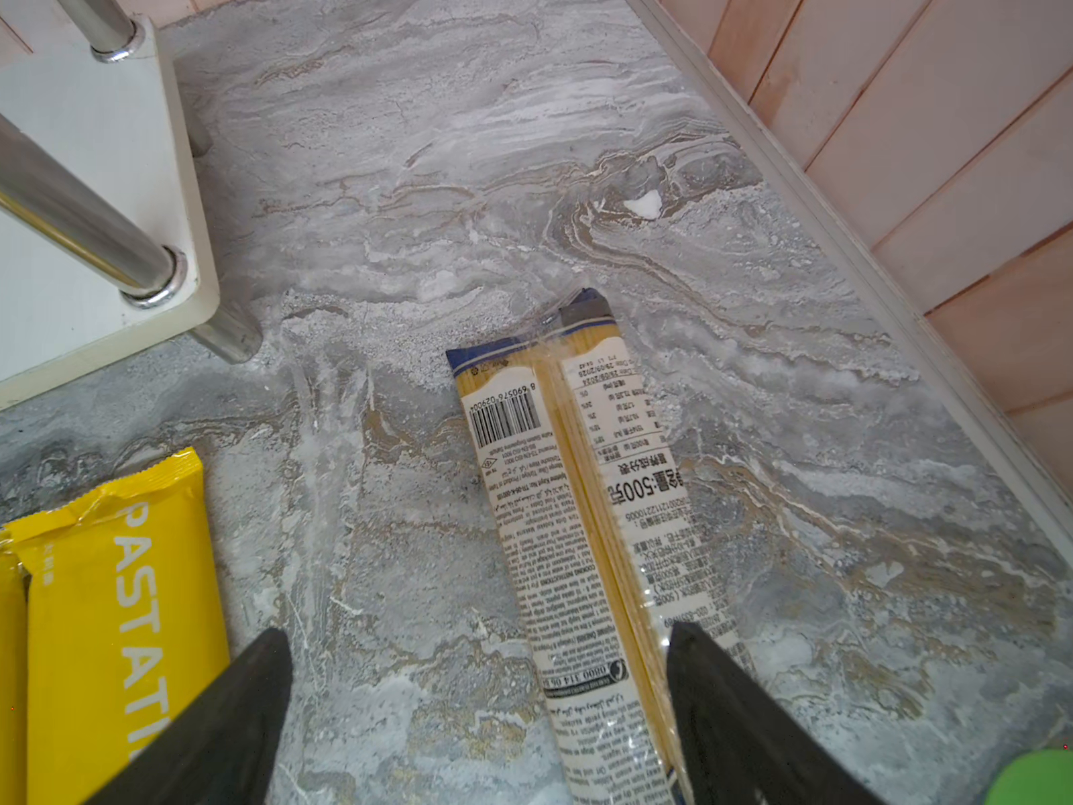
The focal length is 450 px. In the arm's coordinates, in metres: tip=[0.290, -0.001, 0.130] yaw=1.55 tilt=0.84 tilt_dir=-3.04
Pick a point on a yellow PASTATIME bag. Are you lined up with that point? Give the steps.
Yellow PASTATIME bag: pixel (127, 647)
Spot straight below the gripper: (503, 610)
Gap right in the image: about -0.160 m
Gap up in the image: about -0.012 m
Image right, in the arm's axes = (cos(yaw), sin(yaw)) = (cos(1.55), sin(1.55)) = (0.021, 1.000)
Image up, in the arm's axes = (-sin(yaw), cos(yaw)) = (-1.000, 0.021)
Move = gap right * image right + gap up * image up = -0.160 * (0.021, 1.000) + (-0.012) * (-1.000, 0.021) = (0.009, -0.160) m
New position = tip + move = (0.290, -0.001) + (0.009, -0.160) = (0.299, -0.161) m
Distance to move = sqrt(0.009^2 + (-0.160)^2) = 0.160 m
Lined up (within 0.02 m)? 0.160 >= 0.02, so no
